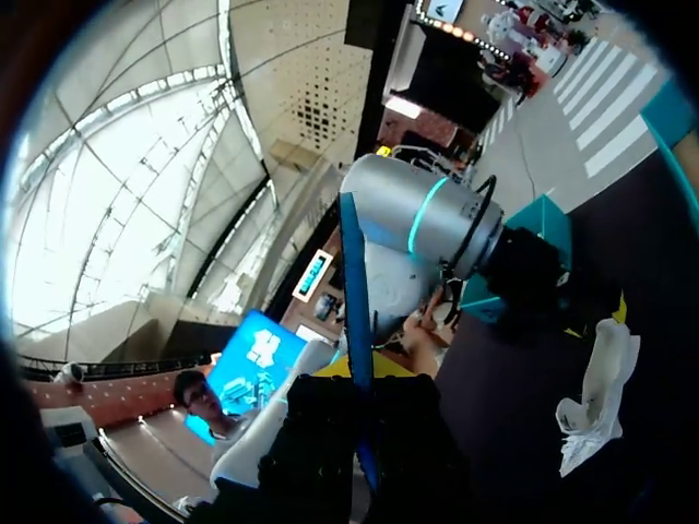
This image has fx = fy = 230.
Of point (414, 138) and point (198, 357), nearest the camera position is point (198, 357).
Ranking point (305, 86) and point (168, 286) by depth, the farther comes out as point (305, 86).
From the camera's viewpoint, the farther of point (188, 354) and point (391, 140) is point (391, 140).
